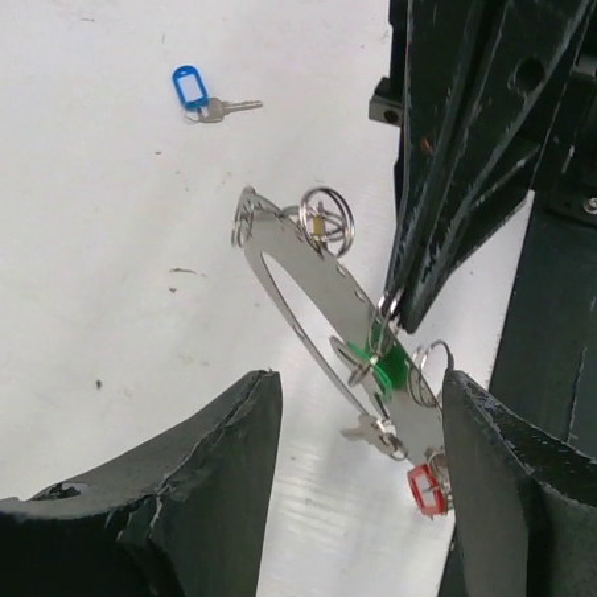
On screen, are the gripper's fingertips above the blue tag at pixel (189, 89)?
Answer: no
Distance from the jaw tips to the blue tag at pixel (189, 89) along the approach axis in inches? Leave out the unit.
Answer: 14.3
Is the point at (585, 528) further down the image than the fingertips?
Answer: yes
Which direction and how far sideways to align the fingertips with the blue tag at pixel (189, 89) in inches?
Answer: left: 5.8
